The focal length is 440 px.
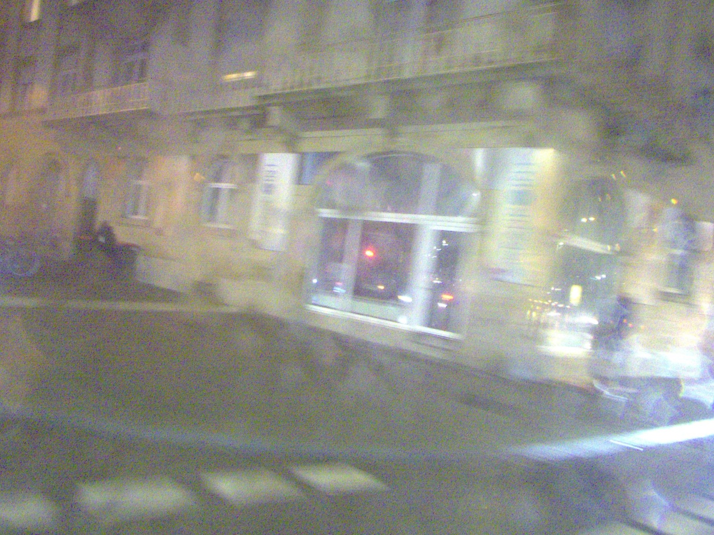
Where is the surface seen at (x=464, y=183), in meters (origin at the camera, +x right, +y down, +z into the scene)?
(1.99, -1.49, 8.20)

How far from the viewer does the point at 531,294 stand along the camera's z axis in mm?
7454

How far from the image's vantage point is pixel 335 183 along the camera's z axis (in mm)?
9835

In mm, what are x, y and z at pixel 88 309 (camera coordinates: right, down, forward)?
(-4751, 718, 7787)

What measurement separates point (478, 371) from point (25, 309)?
7.53 metres

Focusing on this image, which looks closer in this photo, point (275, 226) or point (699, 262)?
point (275, 226)

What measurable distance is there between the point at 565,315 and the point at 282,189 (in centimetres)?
678

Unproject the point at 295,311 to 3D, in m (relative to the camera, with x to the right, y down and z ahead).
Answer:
(-1.38, 0.96, 9.79)

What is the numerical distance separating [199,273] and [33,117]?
11.9m

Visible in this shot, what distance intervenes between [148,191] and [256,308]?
6.09 m

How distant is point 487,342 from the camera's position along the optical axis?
7.53m

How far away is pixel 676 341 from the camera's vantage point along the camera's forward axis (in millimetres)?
10675

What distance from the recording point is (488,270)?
762cm

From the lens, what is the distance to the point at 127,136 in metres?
13.9

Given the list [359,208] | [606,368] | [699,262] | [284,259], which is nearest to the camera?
[606,368]

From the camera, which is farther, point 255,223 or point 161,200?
point 161,200

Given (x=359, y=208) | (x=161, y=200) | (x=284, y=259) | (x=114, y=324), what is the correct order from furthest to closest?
(x=161, y=200)
(x=284, y=259)
(x=359, y=208)
(x=114, y=324)

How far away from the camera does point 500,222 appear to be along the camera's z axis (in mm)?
7546

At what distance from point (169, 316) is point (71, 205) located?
1045cm

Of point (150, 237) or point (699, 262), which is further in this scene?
point (150, 237)

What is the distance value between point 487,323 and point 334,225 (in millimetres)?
5640

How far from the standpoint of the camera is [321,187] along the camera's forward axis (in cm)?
976

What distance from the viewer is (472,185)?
7.87 meters
